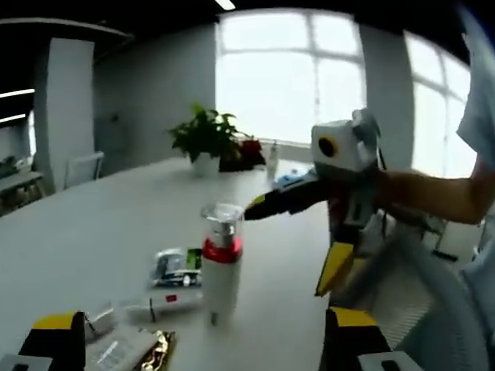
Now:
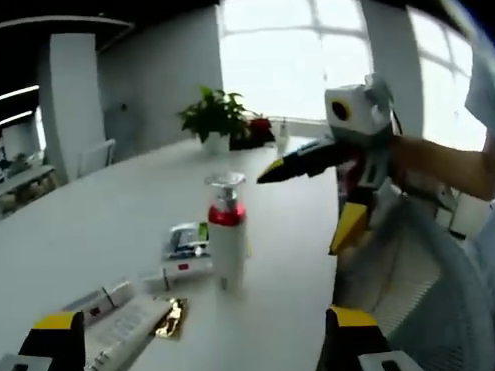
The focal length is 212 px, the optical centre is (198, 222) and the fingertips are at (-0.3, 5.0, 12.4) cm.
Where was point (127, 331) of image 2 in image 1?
[110, 365]
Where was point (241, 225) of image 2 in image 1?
[237, 262]
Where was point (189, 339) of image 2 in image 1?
out of view
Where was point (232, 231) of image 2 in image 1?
[227, 268]
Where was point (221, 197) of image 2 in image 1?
[218, 232]
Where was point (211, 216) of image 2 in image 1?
[206, 251]
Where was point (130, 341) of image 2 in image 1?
out of view
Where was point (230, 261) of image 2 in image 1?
[222, 297]
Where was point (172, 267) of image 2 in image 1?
[159, 298]
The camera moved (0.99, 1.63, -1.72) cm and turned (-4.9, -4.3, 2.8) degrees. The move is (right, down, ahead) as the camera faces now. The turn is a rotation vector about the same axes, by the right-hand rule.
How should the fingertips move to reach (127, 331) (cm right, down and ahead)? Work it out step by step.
Same point in image 1: (110, 365)
Lens distortion: too large to triangulate
Depth ≈ 21.6 cm
Right of the camera ≈ -8.4 cm
Down from the camera ≈ 12.9 cm
Offset = (right, down, depth) - fingertips = (-8.4, 12.9, 21.6) - (-0.3, 5.0, 12.4) = (-8.1, 7.9, 9.2) cm
Would closing now pinch that exact spot? no
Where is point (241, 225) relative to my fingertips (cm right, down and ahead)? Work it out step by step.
Same point in image 1: (237, 262)
Lens distortion: small
Corrected for the turn = (237, 262) rotated by (4.9, 4.3, -2.8) degrees = (255, 242)
Shift in y = 242 - 225 = 17 px
Pixels from centre = 242 - 222 = 20 px
Depth = (focal length × move down - pixels from centre × move ahead) / shift = (212 × 1.63 - 20 × (-1.72)) / 17 = (345.56 - (-34.4)) / 17 = 379.96 / 17 = 22.4 cm
Right of the camera = (x - centre x) × depth / focal length = (241 - 198) × 22.4 / 212 = 4.5 cm
Down from the camera = (y - centre y) × depth / focal length = (225 - 222) × 22.4 / 212 = 0.3 cm
Offset = (right, down, depth) - fingertips = (4.5, 0.3, 22.4) - (-0.3, 5.0, 12.4) = (4.8, -4.7, 10.0) cm
Would closing now pinch that exact spot? no
